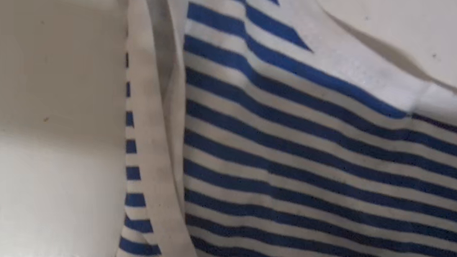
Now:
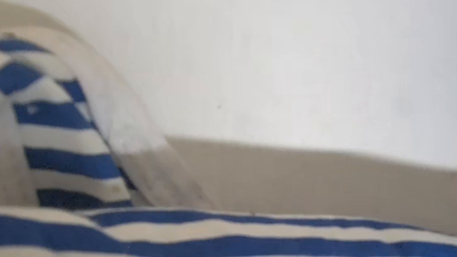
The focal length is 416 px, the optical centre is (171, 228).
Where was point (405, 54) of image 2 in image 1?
out of view
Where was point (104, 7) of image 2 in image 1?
out of view
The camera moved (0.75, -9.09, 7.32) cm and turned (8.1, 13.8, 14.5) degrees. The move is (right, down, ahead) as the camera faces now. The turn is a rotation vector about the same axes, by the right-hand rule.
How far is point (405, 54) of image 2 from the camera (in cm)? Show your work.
Match in image 1: out of view, so can't triangulate
Depth by eye ≈ 14.4 cm
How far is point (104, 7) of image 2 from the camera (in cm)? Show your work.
Match in image 1: out of view, so can't triangulate
Depth by eye ≈ 9.1 cm
